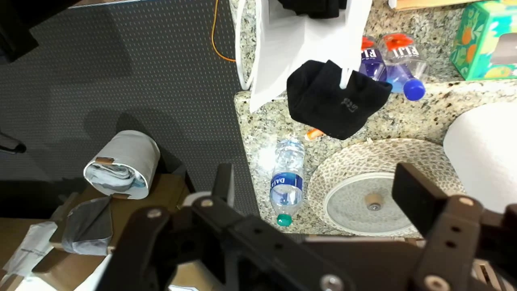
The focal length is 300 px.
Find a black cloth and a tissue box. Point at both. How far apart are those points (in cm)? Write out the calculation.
Black cloth: at (333, 108), depth ≈ 31.8 cm
Tissue box: at (483, 55), depth ≈ 51.0 cm
Gap in the image plane ≈ 32.7 cm
Depth gap = 51.0 − 31.8 = 19.2 cm
Total distance = √(gap in the image plane² + depth gap²) = √(32.7² + 19.2²) = 37.9 cm
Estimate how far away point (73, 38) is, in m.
1.64
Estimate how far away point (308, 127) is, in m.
0.63
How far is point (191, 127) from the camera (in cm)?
197.0
